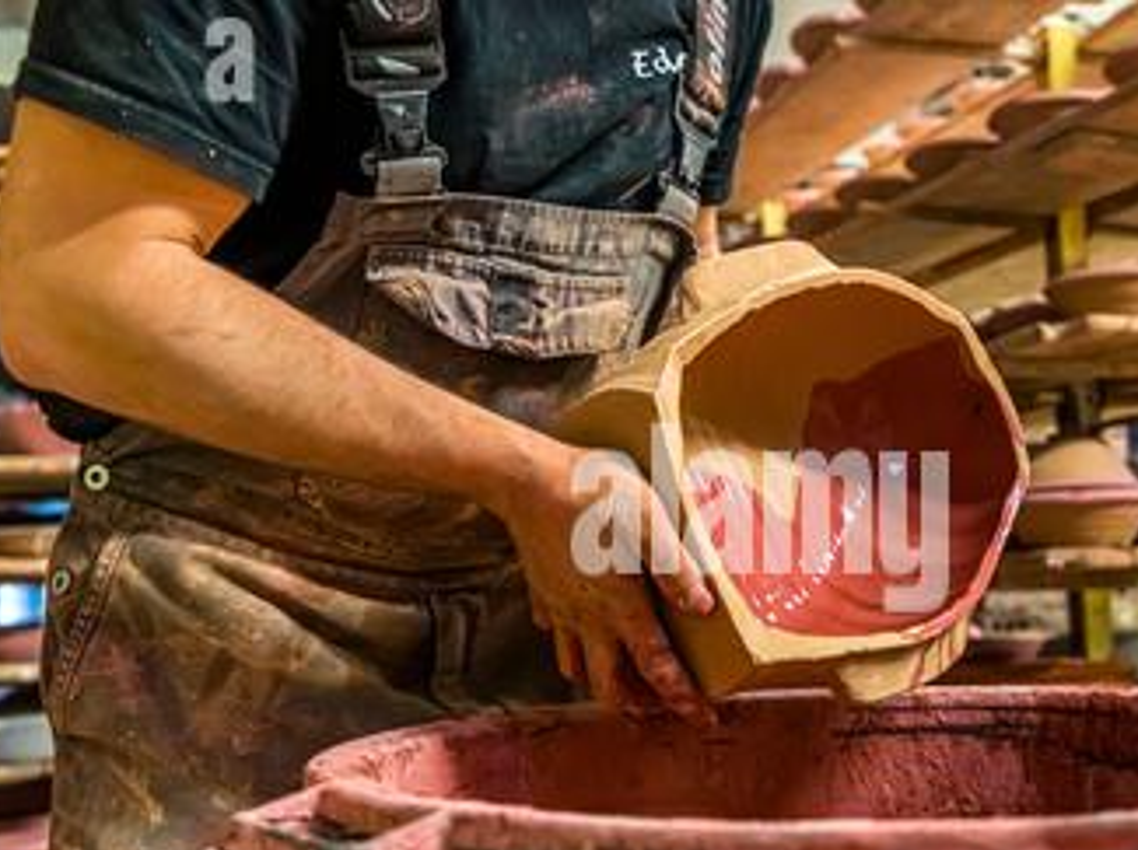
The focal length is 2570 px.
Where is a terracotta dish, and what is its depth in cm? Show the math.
Location: (821, 470)
Endpoints: (726, 257), (915, 683)
Apparent span = √((915 − 726)² + (683 − 257)²) = 466 px
True span ≈ 31.0 cm
Distance from the camera = focal length × true span ÷ apparent span = 2570 × 31.0 ÷ 466 = 171.0 cm
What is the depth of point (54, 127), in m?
1.546
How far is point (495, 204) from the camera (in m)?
1.692
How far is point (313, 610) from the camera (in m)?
1.716
